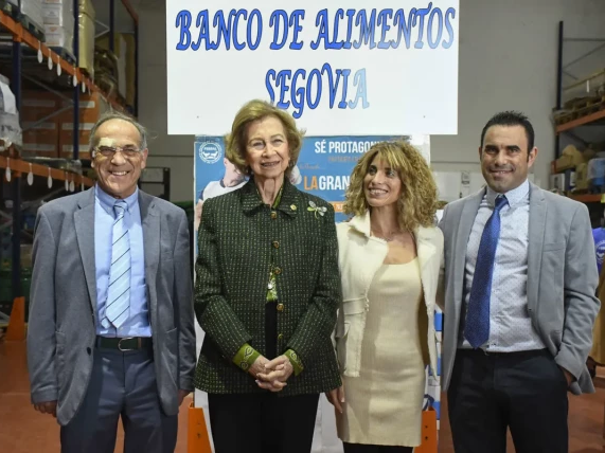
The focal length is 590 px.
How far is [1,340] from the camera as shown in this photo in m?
6.28

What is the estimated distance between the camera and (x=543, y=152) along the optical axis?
34.6 feet

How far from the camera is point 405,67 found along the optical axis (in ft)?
9.18

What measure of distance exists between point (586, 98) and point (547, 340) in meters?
8.37

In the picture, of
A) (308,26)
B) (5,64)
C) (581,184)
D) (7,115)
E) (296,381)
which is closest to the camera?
(296,381)

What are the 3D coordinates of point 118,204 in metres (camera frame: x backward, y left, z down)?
(-1.90, 0.59, -0.07)

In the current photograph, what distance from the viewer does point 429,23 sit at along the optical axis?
277 centimetres

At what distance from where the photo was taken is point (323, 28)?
2.79 m

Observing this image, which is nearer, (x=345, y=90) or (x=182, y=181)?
(x=345, y=90)

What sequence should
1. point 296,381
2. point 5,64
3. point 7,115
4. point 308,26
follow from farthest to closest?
point 5,64 > point 7,115 > point 308,26 > point 296,381

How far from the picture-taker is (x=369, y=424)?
2.05m

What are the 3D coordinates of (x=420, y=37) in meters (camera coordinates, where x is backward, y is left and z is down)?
(-2.78, -0.55, -0.88)

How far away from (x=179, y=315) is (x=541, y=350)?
124 cm

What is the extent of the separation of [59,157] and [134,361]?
6366 millimetres

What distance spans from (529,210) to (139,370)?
4.75 ft

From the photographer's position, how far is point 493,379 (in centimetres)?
205

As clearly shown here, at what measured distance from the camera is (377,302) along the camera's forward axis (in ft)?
6.70

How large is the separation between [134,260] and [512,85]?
9.84 metres

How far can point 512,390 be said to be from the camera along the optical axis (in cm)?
202

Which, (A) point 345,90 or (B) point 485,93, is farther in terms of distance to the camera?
(B) point 485,93

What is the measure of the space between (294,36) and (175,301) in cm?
146

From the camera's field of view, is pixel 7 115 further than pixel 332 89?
Yes

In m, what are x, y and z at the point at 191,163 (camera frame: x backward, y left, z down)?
(-10.46, 1.97, -1.11)
